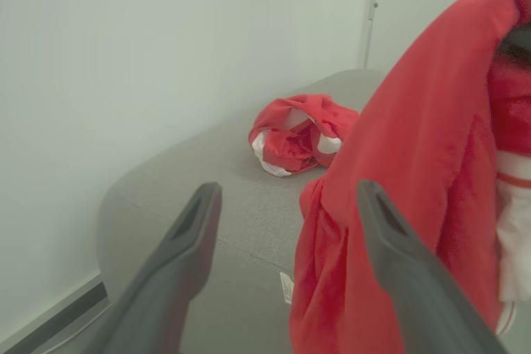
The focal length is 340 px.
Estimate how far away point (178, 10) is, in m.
0.709
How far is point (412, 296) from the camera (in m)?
0.073
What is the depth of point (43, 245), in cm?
60.5
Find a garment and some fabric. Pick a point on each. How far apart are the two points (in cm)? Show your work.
Garment: pixel (468, 117), depth ~ 13.2 cm
Fabric: pixel (302, 128), depth ~ 48.2 cm
Offset in the image plane ~ 6.9 cm
Depth offset = 48.2 - 13.2 = 35.0 cm
Straight-line distance = sqrt(offset in the image plane**2 + depth offset**2) = sqrt(6.9**2 + 35.0**2) = 35.7 cm
